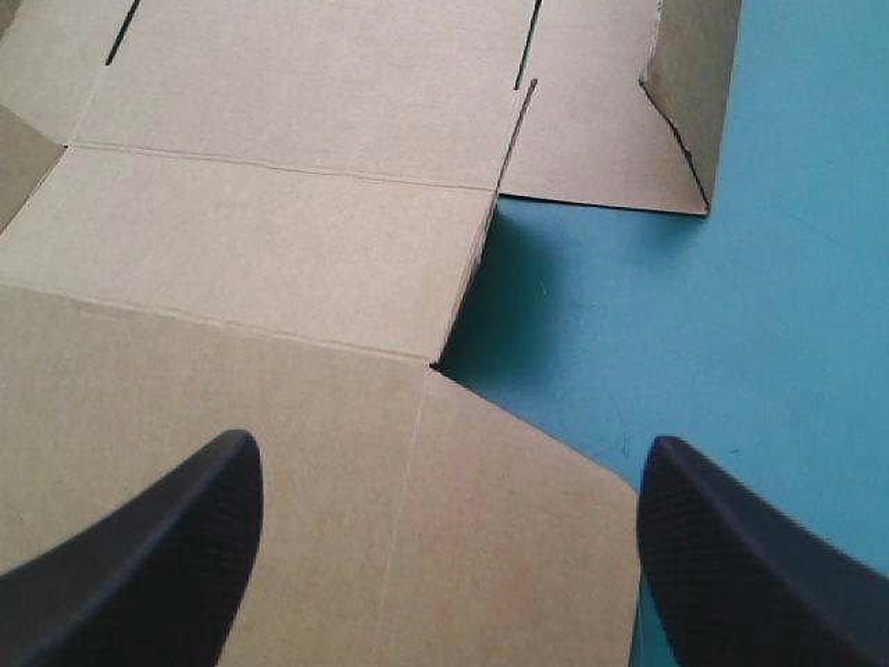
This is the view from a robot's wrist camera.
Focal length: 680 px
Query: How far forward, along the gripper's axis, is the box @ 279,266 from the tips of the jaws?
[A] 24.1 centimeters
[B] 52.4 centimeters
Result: [A] 24.1 centimeters
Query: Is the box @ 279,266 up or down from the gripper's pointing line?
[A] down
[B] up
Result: [A] down
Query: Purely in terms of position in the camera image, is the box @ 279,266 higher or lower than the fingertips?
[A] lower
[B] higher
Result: [B] higher
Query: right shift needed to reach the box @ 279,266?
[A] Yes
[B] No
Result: [B] No
